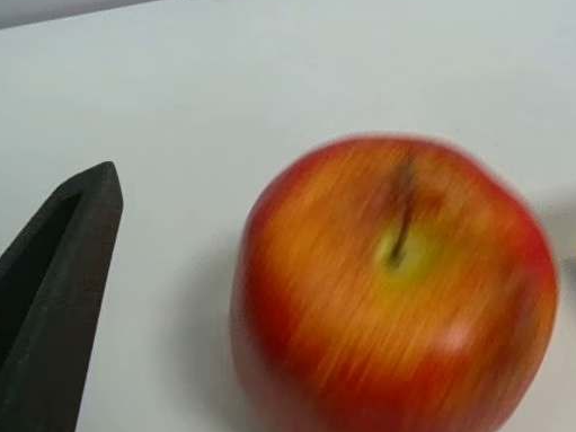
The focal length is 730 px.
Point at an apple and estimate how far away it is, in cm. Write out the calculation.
Pixel: (395, 284)
Edges: (234, 281), (548, 335)
Apparent span = √((548 − 234)² + (335 − 281)²) = 319 px
Real span ≈ 7.2 cm
Distance = focal length × real span ÷ apparent span = 730 × 7.2 ÷ 319 = 16.5 cm
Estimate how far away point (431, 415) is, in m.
0.152
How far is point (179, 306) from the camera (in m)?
0.232
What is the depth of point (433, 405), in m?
0.151
